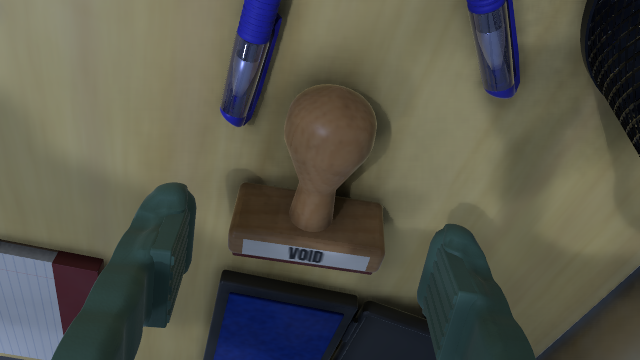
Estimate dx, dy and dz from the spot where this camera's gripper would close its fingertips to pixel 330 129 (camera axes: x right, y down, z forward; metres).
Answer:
(0.006, -0.040, -0.018)

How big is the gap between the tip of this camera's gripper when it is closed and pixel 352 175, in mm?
45

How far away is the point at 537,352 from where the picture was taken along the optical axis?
29.3 cm

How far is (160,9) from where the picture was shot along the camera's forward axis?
0.16 metres

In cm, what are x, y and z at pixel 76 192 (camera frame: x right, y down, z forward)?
(-10.8, 0.6, 22.2)

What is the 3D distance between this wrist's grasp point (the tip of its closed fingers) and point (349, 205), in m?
0.04

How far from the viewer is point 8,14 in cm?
16.7

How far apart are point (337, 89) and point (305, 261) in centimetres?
7.3

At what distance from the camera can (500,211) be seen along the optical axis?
0.22 meters

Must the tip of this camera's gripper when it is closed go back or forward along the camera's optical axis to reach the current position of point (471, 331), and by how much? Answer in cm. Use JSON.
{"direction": "back", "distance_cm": 3.6}

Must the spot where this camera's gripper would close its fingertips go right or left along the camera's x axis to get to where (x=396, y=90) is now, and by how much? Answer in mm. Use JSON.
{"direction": "right", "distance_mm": 31}

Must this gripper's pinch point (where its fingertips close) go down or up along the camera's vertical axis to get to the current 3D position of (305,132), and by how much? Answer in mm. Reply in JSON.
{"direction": "up", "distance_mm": 39}

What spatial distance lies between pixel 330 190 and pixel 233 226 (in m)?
0.04

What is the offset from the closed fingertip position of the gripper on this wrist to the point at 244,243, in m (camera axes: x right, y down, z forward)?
(-0.026, 0.001, 0.018)

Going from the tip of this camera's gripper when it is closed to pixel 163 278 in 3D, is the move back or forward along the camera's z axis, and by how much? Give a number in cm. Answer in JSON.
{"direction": "back", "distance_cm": 3.9}

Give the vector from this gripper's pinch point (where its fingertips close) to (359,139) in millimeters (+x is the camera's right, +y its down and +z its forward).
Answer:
(16, -37, -15)

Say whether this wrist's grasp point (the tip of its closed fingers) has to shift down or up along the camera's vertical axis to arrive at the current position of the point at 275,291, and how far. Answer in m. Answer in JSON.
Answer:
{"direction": "down", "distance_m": 0.032}

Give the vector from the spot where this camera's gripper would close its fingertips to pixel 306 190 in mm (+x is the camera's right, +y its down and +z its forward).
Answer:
(-2, -20, 10)

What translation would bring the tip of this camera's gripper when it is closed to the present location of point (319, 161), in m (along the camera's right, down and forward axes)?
(0.003, -0.030, -0.013)

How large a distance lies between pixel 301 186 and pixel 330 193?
1.1 centimetres
